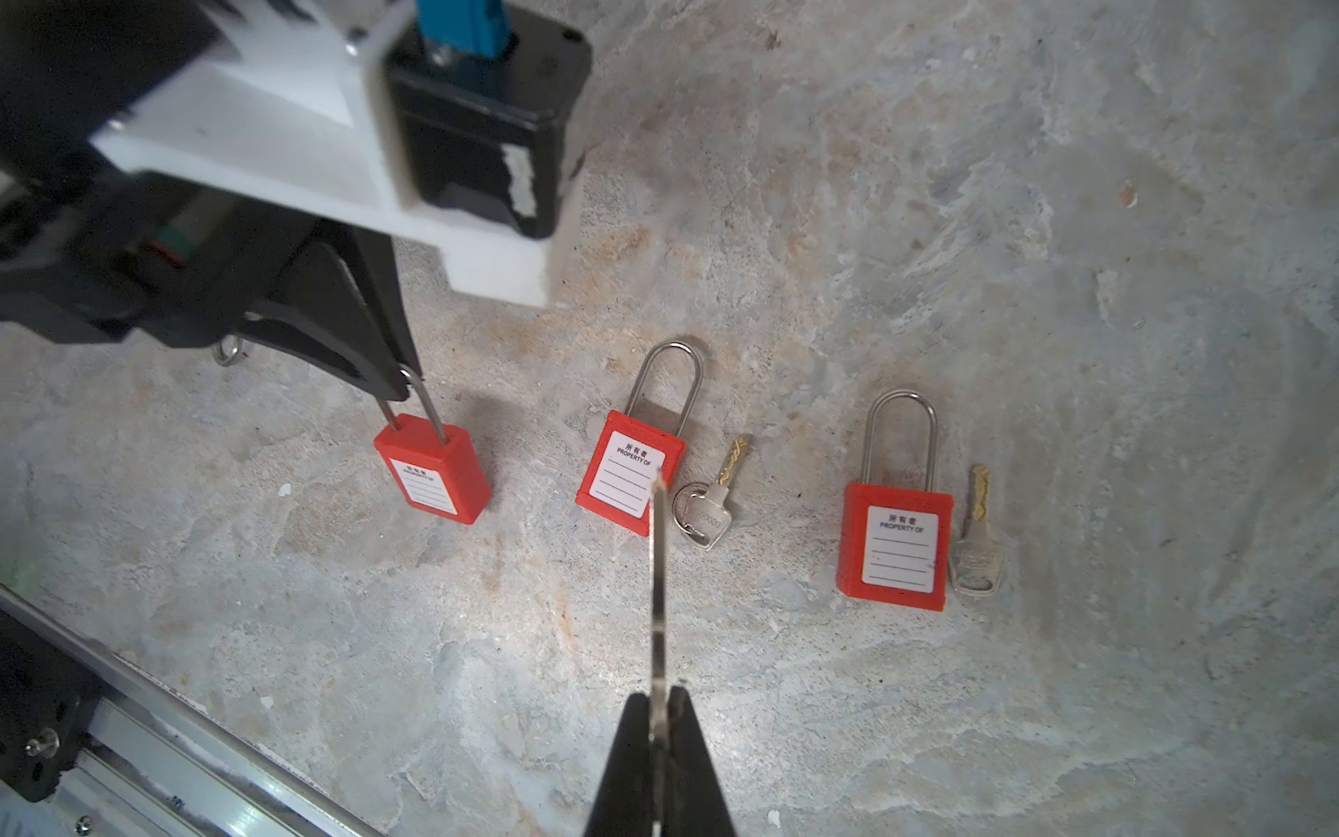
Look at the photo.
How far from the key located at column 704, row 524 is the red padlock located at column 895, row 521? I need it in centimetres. 8.3 cm
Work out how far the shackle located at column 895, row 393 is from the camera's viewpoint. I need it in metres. 0.208 m
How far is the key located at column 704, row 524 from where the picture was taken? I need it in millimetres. 229 mm
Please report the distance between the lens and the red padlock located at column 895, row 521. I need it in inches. 7.8 in
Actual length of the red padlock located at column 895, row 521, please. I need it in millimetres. 91 mm
